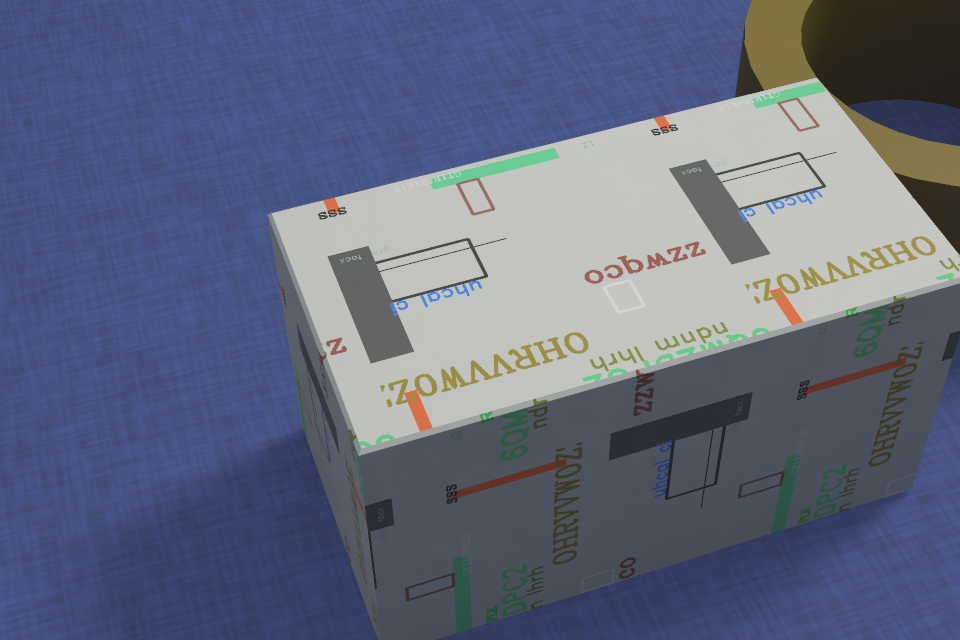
In the depth comparison of the box at pixel (612,353) and the surface at (778,102), the closer one is the box at pixel (612,353).
Of the surface at (515,511) and the surface at (877,145), the lower depth value goes to the surface at (515,511).
Of the surface at (760,47) and the surface at (773,317), the one with the larger depth is the surface at (760,47).
